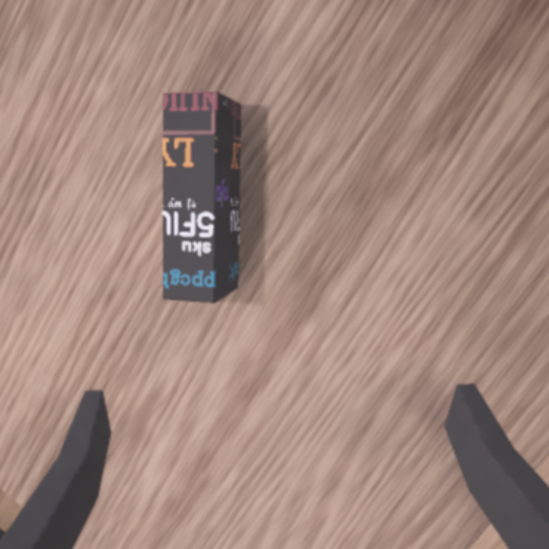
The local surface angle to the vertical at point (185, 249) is 90°.
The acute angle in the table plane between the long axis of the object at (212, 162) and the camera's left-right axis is 89°.
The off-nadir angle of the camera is 15°.
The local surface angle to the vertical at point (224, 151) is 0°.
